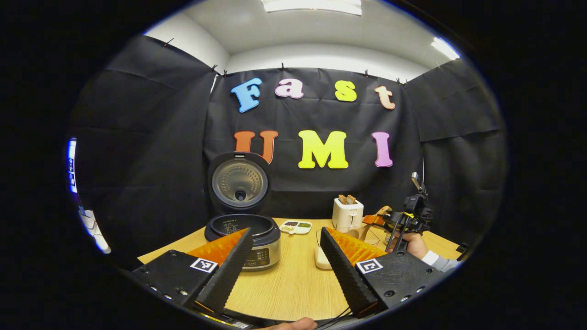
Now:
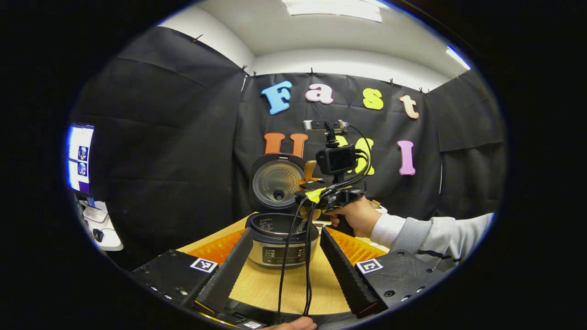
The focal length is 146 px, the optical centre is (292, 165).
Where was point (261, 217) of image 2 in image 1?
[223, 218]
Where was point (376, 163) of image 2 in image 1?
[349, 156]
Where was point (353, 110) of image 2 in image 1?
[325, 103]
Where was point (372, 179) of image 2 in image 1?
[346, 173]
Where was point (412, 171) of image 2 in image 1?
[390, 163]
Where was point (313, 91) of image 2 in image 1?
[283, 87]
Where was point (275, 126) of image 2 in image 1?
[245, 125]
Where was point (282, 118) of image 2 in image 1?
[252, 116]
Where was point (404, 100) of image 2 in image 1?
[380, 91]
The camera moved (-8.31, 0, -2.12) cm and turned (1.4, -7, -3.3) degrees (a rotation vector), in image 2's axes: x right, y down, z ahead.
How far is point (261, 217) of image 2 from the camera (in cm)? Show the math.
Same point in image 1: (223, 218)
Lens distortion: too large to triangulate
Depth by eye ≈ 45.5 cm
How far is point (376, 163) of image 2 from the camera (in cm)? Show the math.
Same point in image 1: (349, 156)
Lens distortion: too large to triangulate
Depth by eye ≈ 87.9 cm
